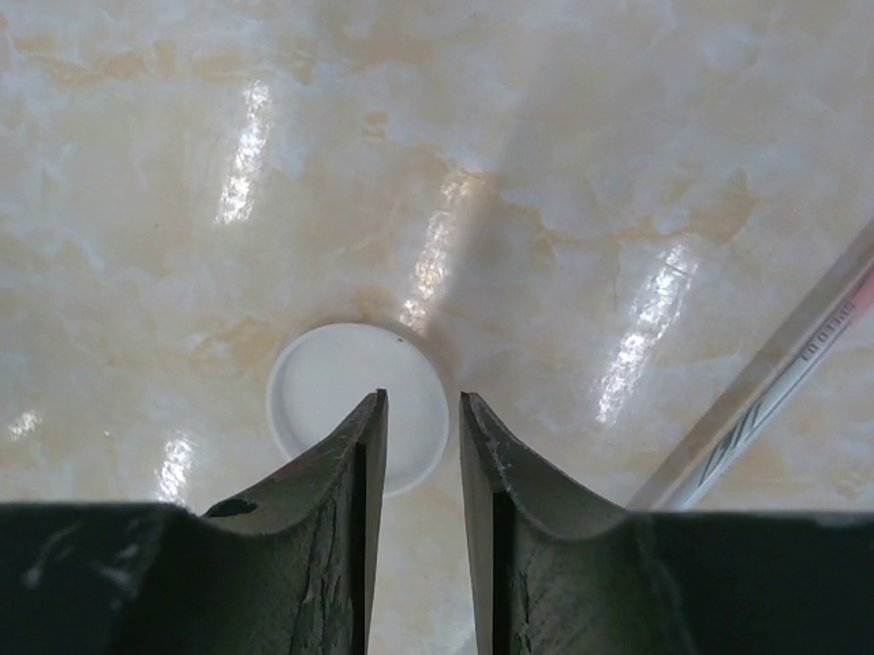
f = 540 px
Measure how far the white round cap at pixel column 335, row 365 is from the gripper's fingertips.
0.053 meters

